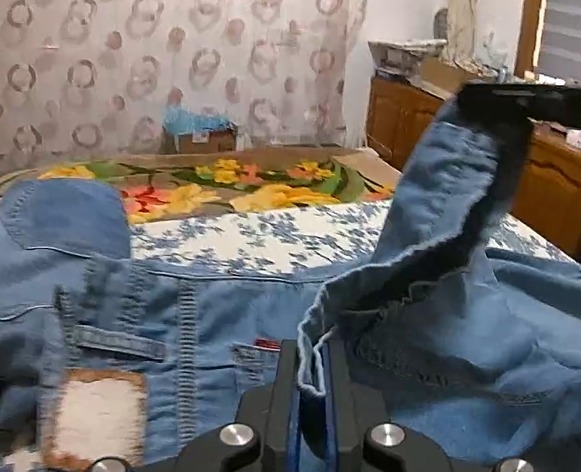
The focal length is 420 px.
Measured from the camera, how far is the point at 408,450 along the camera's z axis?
0.073 m

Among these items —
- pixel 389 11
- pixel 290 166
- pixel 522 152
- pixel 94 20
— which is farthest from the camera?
pixel 389 11

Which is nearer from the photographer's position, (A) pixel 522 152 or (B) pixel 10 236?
(A) pixel 522 152

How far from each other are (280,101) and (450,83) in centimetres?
90.4

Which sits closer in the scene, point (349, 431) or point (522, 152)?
point (349, 431)

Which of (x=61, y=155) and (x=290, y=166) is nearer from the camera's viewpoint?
(x=290, y=166)

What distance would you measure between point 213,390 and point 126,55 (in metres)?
1.988

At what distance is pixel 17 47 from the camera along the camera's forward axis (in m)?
1.541

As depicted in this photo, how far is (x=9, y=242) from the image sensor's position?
1.023ft

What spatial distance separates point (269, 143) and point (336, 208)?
1816mm

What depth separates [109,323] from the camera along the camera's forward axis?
0.238m

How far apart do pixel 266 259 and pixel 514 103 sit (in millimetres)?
295

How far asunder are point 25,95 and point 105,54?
0.457 metres

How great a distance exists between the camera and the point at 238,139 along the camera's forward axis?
7.255 feet

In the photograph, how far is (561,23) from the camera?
5.003 ft

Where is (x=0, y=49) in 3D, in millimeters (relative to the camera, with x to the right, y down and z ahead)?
(-1415, -903, 1504)

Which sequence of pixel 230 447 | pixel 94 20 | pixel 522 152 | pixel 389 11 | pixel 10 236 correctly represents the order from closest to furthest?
pixel 230 447, pixel 522 152, pixel 10 236, pixel 94 20, pixel 389 11

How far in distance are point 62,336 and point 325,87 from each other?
7.214ft

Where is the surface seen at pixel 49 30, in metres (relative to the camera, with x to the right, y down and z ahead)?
(-1.165, -0.980, 1.571)

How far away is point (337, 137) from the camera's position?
2387 mm

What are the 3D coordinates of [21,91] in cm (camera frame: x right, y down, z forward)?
(-132.9, -71.1, 164.8)

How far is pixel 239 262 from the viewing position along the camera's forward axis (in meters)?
0.415

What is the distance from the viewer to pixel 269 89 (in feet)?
7.011
